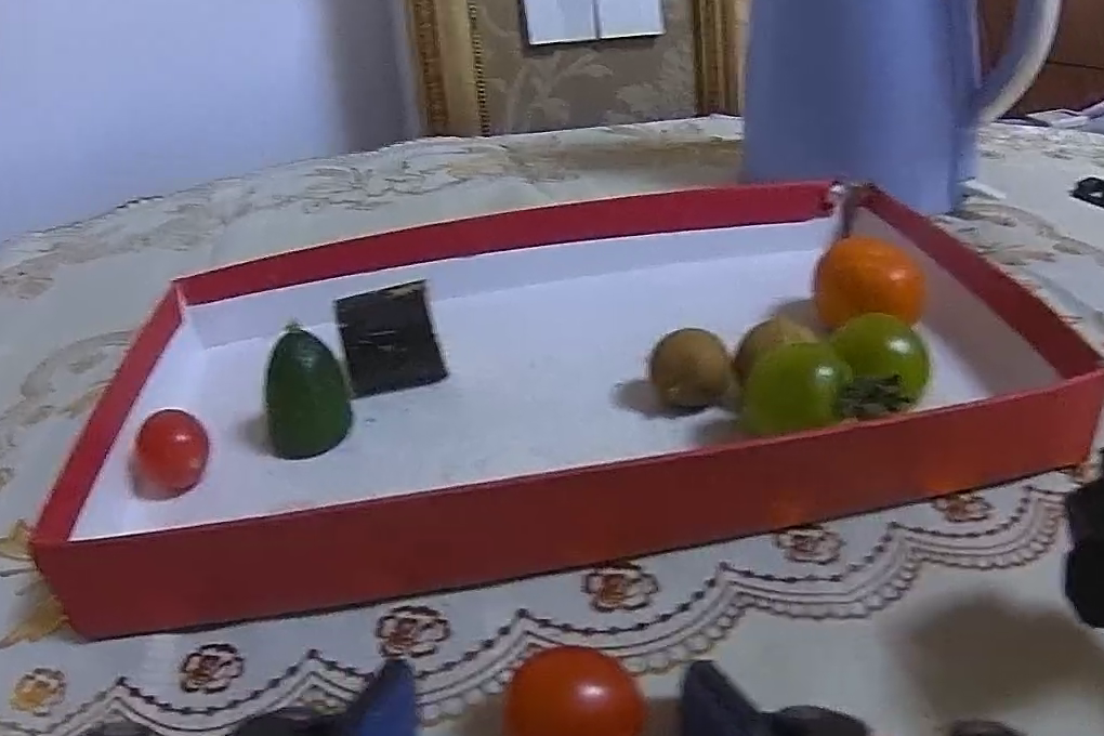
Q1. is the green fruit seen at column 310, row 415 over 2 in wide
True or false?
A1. False

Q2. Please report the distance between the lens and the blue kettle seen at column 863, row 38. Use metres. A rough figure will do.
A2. 0.37

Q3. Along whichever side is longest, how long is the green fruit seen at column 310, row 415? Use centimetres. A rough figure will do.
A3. 4

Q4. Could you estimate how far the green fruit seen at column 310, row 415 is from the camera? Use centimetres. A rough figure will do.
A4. 25

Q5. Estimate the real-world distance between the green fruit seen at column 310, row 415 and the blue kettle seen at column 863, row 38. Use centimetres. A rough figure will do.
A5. 35

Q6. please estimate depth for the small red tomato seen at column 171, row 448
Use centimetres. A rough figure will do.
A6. 23

